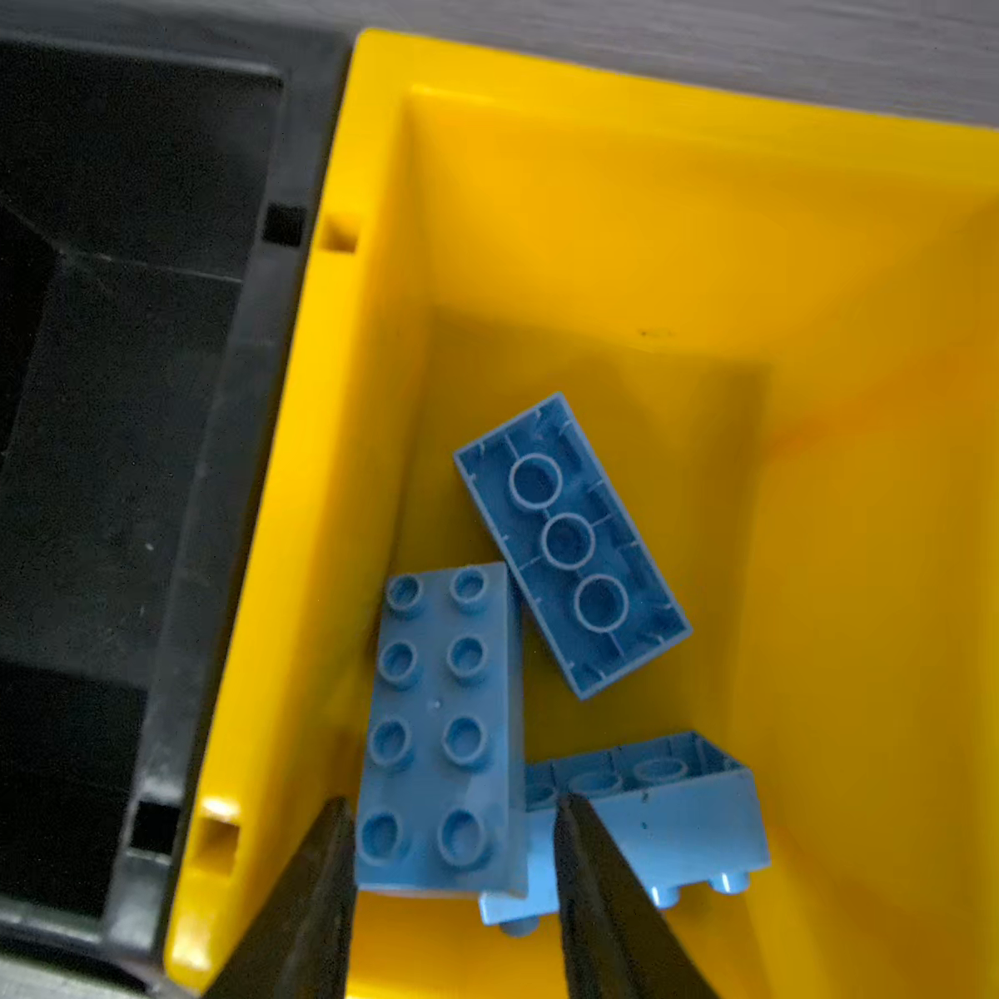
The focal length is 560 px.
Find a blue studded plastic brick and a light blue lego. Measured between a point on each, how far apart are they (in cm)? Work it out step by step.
Blue studded plastic brick: pixel (590, 580), depth ≈ 13.0 cm
Light blue lego: pixel (668, 792), depth ≈ 12.1 cm
Difference in the image plane ≈ 4.4 cm
Depth difference = 13.0 - 12.1 = 0.9 cm
Distance = √(difference in the image plane² + depth difference²) = √(4.4² + 0.9²) = 4.5 cm
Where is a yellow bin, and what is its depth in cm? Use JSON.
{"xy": [785, 285], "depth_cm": 12.4}
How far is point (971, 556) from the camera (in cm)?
8.8
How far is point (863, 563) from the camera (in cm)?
11.1
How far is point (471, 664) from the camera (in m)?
0.122
